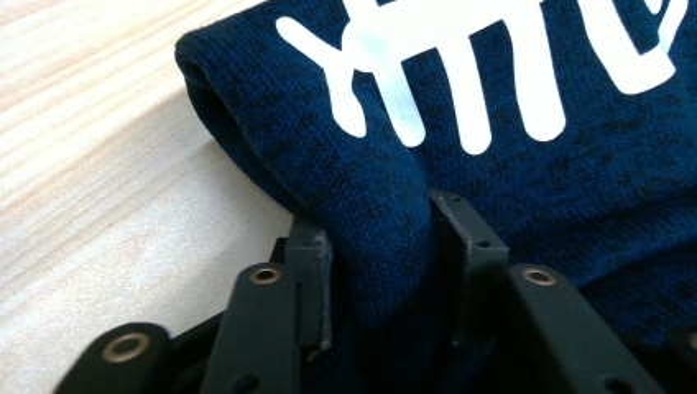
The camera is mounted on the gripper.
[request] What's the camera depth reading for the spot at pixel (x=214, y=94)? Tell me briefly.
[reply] About 9 cm from the camera.
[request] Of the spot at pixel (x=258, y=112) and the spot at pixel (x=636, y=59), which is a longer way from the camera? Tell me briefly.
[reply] The spot at pixel (x=636, y=59) is further away.
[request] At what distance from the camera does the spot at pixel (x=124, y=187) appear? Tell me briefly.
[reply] The spot at pixel (x=124, y=187) sits about 11 cm away.
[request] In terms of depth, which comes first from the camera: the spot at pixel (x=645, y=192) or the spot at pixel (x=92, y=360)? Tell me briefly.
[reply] Going with the spot at pixel (x=92, y=360).
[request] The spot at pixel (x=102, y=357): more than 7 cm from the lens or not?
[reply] no
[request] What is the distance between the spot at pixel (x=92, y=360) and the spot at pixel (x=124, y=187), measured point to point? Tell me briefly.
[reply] It comes to 7 cm.
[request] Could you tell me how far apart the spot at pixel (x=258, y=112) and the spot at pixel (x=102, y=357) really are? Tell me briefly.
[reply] roughly 5 cm
